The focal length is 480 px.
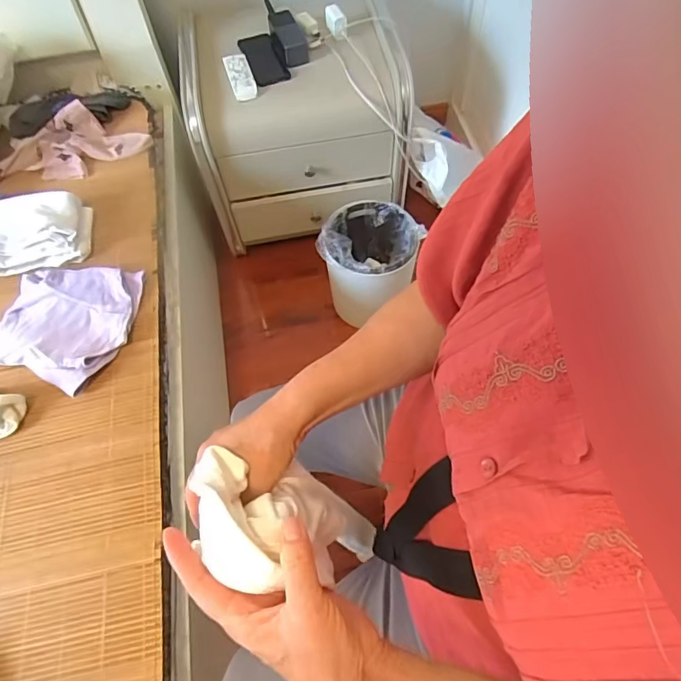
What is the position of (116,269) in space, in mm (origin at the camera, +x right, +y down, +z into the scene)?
(-389, -125, 831)

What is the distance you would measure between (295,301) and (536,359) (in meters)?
1.072

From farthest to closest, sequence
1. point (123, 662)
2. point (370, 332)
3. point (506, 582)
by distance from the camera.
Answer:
point (123, 662), point (370, 332), point (506, 582)

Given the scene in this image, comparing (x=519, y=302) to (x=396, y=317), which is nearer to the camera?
(x=519, y=302)

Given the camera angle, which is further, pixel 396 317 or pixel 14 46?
pixel 14 46

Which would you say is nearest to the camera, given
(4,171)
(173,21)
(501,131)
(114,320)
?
(114,320)

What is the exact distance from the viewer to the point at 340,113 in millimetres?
1038

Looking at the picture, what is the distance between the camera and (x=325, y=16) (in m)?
1.098

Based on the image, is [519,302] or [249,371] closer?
[519,302]

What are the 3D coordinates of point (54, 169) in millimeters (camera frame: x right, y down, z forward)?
(-598, -360, 992)

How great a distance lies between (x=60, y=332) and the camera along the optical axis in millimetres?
770

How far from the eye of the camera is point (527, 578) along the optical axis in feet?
0.864

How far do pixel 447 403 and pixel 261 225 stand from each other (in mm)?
1015

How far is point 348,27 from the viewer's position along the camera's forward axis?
1.088 meters

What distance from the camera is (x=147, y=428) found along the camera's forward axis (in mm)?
708

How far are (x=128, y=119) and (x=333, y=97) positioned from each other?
45.6cm

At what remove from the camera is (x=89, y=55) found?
105.6cm

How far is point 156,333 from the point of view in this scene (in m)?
0.792

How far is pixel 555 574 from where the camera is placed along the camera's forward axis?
0.249 meters

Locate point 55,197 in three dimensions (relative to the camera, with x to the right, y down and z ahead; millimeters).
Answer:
(-519, -261, 865)

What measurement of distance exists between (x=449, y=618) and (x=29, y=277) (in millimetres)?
836

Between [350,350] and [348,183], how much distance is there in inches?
33.91

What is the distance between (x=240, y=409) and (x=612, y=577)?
1.764ft
